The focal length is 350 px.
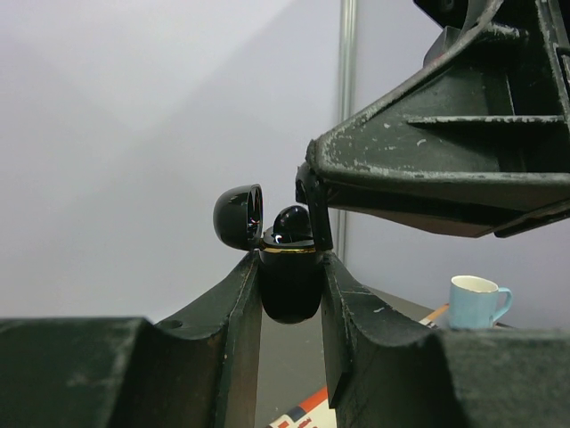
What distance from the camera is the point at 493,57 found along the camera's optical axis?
0.416ft

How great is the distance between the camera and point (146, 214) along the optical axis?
0.695m

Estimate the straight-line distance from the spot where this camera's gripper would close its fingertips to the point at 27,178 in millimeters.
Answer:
600

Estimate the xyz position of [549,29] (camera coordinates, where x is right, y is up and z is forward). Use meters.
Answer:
(0.089, 0.063, 0.119)

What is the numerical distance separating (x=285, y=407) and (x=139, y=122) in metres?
0.556

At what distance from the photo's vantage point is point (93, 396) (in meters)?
0.031

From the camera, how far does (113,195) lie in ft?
2.132

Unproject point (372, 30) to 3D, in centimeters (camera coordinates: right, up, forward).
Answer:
(22.2, 49.0, 92.2)

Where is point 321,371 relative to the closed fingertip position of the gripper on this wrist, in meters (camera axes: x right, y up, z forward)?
(0.052, -0.242, 0.429)

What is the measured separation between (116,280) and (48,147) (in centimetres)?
26.8

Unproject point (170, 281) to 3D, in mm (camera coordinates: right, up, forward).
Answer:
(-257, -144, 748)

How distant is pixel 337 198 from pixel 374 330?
0.054m

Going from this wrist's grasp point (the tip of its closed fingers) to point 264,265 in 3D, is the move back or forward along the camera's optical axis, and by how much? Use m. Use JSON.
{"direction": "back", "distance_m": 0.031}

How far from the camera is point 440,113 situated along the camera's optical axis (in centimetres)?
11.6

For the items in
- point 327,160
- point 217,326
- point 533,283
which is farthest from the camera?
point 533,283

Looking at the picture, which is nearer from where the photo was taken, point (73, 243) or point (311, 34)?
point (73, 243)

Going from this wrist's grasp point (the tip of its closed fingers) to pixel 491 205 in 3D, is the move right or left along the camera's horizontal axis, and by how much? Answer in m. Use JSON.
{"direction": "right", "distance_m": 0.065}

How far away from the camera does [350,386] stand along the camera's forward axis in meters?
0.062

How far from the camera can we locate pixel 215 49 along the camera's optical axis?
0.736 meters

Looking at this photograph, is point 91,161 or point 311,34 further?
point 311,34

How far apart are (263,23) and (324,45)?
0.204 metres

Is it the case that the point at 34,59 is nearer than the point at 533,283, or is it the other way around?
the point at 34,59

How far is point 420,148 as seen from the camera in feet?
0.359

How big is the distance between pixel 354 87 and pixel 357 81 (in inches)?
0.76

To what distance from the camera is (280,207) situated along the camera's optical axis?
3.007 ft

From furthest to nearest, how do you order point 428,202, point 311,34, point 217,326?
point 311,34, point 428,202, point 217,326

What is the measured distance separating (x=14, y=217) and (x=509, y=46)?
0.685 metres
